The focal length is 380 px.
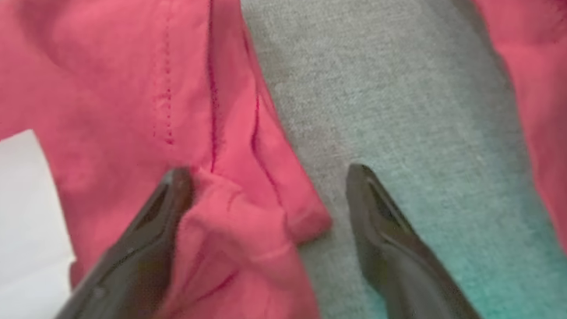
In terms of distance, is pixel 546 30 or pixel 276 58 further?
pixel 276 58

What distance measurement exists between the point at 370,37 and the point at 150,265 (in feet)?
0.330

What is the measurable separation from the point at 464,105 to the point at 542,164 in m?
0.033

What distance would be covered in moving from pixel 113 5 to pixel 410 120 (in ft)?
0.309

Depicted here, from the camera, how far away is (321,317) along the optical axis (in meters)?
0.086

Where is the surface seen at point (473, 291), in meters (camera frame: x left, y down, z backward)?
(-0.042, 0.029, -0.088)

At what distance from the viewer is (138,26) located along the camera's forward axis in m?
0.107

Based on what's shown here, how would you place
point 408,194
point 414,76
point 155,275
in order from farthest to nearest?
point 414,76 > point 408,194 > point 155,275

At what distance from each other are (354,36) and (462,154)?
5.4cm

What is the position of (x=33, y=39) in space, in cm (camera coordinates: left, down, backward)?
(7.0, -3.4, -10.2)

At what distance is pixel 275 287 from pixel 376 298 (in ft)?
0.078

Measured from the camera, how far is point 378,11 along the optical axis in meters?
0.139

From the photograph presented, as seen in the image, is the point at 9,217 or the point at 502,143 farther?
the point at 502,143

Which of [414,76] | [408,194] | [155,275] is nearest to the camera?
[155,275]

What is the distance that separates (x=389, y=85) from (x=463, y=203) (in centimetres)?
4.2

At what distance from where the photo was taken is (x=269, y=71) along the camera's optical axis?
0.125 m

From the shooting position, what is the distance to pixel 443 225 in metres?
0.096

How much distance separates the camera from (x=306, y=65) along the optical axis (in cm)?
12.5

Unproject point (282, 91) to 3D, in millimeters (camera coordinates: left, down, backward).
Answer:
(0, -21, -120)

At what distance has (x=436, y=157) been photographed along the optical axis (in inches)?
4.15

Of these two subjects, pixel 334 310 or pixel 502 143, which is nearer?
pixel 334 310

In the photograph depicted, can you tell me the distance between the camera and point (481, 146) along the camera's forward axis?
10.7 centimetres

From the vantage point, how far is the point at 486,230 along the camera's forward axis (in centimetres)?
9.5
